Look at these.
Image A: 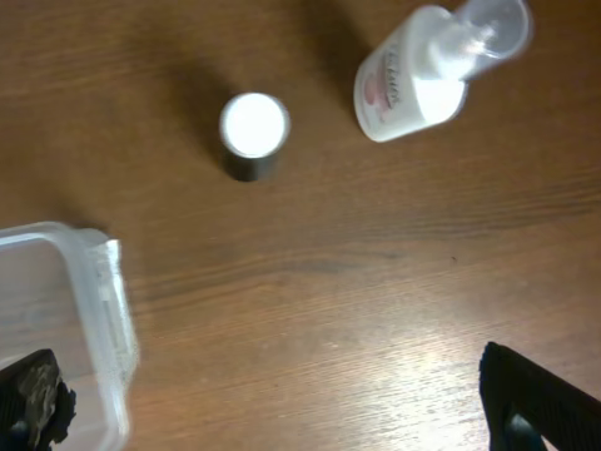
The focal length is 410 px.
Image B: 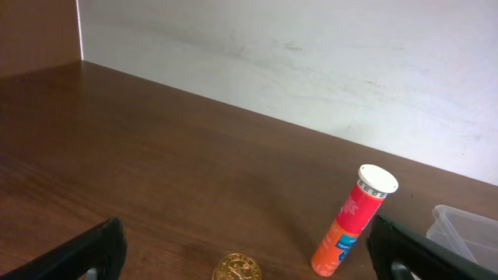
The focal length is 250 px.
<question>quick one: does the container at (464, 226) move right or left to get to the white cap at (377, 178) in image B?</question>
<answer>left</answer>
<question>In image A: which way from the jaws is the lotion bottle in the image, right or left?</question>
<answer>right</answer>
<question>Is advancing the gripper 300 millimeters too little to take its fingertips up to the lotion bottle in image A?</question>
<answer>nope</answer>
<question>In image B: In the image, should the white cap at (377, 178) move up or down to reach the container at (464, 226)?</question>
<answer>down</answer>
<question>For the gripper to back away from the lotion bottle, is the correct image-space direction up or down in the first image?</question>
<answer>down</answer>
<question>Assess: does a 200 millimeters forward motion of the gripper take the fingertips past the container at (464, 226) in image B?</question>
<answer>yep</answer>
